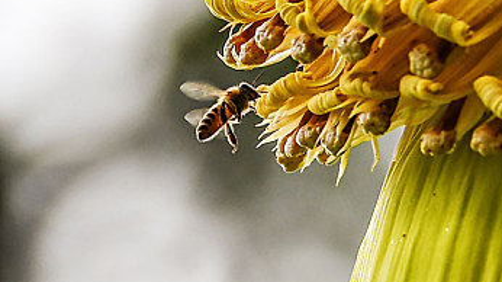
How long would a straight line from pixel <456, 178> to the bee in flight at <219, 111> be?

~0.126 meters.

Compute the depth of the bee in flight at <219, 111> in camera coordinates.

~0.262 meters.

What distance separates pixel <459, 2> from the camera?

~0.128 meters.

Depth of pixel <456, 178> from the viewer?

~0.140 meters.

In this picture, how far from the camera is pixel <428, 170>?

~0.145 meters.

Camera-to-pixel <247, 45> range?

~0.152 meters.

